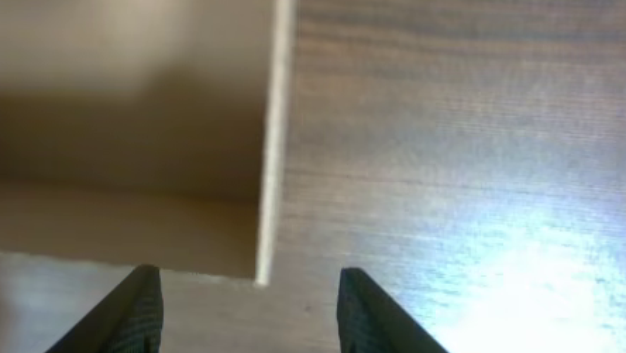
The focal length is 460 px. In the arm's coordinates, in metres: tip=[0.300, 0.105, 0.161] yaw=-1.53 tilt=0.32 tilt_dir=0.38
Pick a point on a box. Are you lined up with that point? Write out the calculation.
Box: pixel (50, 16)
Spot straight below the gripper: (285, 143)
Offset right in the picture ≈ -0.138 m
Offset up in the picture ≈ 0.073 m
Picture right, in the arm's axes = (cos(yaw), sin(yaw)) = (cos(-1.53), sin(-1.53)) = (0.041, -0.999)
Picture up, in the arm's axes = (-sin(yaw), cos(yaw)) = (0.999, 0.041)
Move = offset right * picture right + offset up * picture up = -0.138 * (0.041, -0.999) + 0.073 * (0.999, 0.041) = (0.067, 0.141) m
New position = tip + move = (0.300, 0.105) + (0.067, 0.141) = (0.367, 0.246) m
Length of the move = sqrt(0.067^2 + 0.141^2) = 0.156 m
Lined up (within 0.02 m)? 0.156 >= 0.02, so no
